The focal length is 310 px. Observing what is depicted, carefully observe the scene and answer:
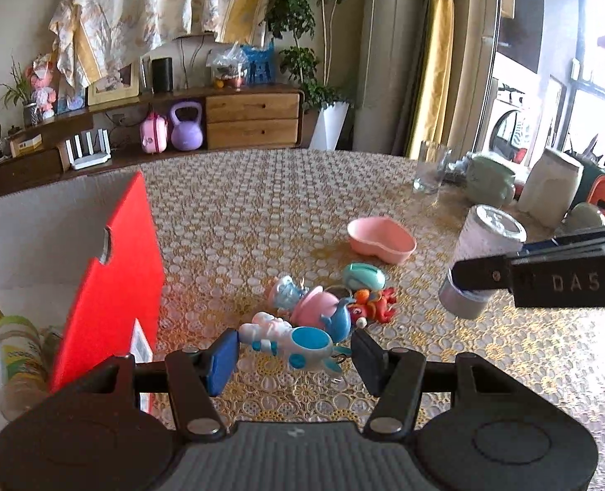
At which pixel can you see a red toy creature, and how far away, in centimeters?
(375, 306), 24.7 centimeters

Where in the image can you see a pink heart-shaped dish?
[381, 238]

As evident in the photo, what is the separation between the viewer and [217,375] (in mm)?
102

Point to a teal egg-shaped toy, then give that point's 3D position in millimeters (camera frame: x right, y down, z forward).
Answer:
(363, 275), at (53, 26, 265)

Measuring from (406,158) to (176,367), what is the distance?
636 millimetres

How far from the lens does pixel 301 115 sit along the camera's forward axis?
160.4cm

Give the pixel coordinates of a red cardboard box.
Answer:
(112, 283)

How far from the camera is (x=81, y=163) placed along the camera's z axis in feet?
4.46

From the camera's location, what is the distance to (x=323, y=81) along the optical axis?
163.4 cm

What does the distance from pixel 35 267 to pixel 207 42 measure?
1.76 meters

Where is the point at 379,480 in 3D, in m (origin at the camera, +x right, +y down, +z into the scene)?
(0.014, 0.041, 0.041)

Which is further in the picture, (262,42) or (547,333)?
(262,42)

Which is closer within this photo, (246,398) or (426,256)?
(246,398)

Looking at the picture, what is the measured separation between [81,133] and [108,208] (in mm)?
1656

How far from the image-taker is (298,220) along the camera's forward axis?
375 millimetres

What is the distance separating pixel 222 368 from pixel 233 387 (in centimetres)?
9.5

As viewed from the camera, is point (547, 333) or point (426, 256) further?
point (426, 256)

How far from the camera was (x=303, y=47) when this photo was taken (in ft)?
5.07

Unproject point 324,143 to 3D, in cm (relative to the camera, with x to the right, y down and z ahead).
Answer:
(13.1, -59.8, 174.7)

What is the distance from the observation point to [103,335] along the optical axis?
0.12 metres

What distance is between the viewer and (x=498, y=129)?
5.312 feet

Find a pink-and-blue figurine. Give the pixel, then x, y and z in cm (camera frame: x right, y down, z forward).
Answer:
(311, 304), at (0.7, 4.3, 22.3)

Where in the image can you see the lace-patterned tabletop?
(257, 217)
